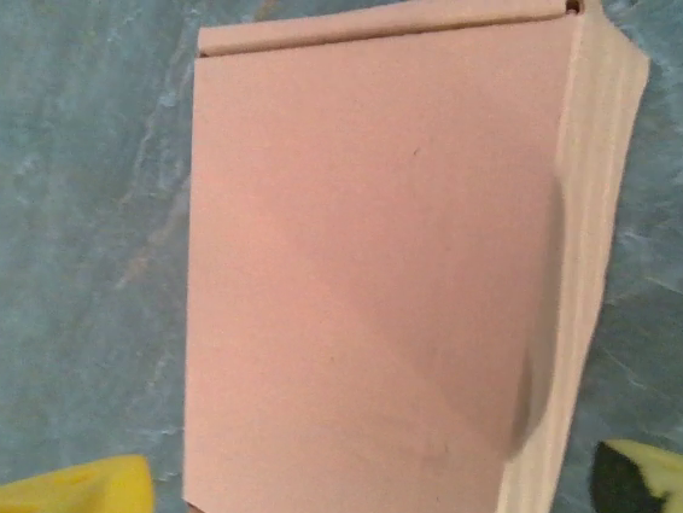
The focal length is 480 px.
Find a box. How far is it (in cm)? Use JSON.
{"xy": [407, 174], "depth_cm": 9.6}
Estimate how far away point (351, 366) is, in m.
0.110
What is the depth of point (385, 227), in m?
0.101
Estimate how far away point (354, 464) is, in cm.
11.3
